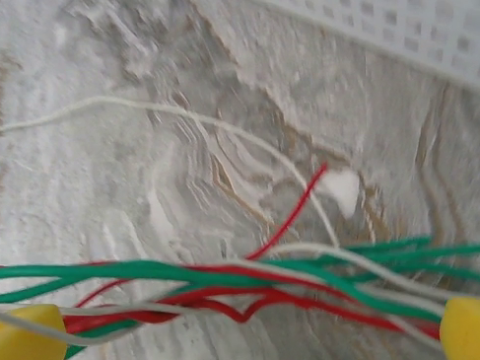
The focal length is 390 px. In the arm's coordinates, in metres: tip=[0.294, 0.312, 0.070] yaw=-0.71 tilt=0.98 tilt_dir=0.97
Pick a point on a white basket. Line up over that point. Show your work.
White basket: at (465, 6)
Where the gripper would land: (277, 345)
Gap right in the picture ≈ 0.073 m
Gap up in the picture ≈ 0.092 m
Picture right, in the arm's axes = (cos(yaw), sin(yaw)) = (cos(-0.71), sin(-0.71)) = (0.758, -0.652)
Picture up, in the arm's axes = (-sin(yaw), cos(yaw)) = (0.652, 0.758)
Move = gap right × picture right + gap up × picture up = 0.073 × (0.758, -0.652) + 0.092 × (0.652, 0.758) = (0.115, 0.022) m
New position = tip + move = (0.294, 0.312) + (0.115, 0.022) = (0.409, 0.334) m
Distance to move = √(0.115² + 0.022²) = 0.117 m
Lined up before the move (within 0.02 m)? 0.117 ≥ 0.02, so no
